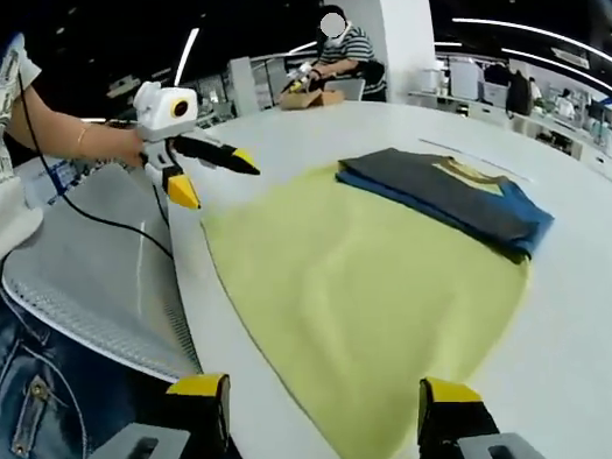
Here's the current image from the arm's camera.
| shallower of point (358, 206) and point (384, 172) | point (358, 206) |
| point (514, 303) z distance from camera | 14.1 cm |
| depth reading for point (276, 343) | 17.2 cm |
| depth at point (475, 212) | 25.1 cm |
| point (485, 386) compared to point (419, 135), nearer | point (485, 386) |
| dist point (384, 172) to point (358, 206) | 9.4 cm |
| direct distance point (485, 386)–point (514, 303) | 7.8 cm |
